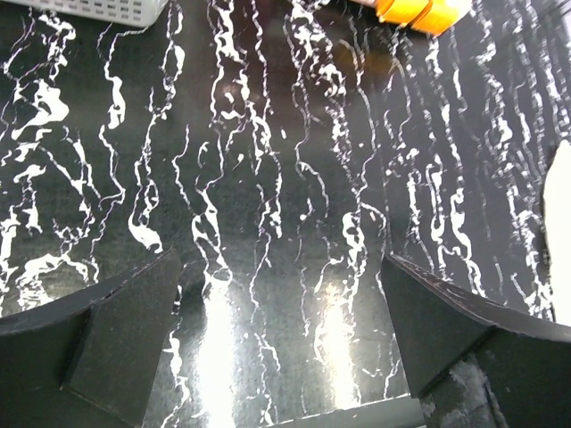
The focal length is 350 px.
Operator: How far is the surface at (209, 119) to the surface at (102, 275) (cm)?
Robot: Measured point to point, the surface at (209, 119) and the surface at (102, 275) are 18.0 centimetres apart.
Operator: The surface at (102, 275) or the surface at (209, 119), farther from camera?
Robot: For the surface at (102, 275) versus the surface at (209, 119), the deeper object is the surface at (209, 119).
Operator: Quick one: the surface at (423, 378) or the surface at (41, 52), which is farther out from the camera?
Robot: Measured from the camera, the farther of the surface at (41, 52) and the surface at (423, 378) is the surface at (41, 52).
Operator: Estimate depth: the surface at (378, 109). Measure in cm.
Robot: The picture puts the surface at (378, 109) at a depth of 45.0 centimetres.
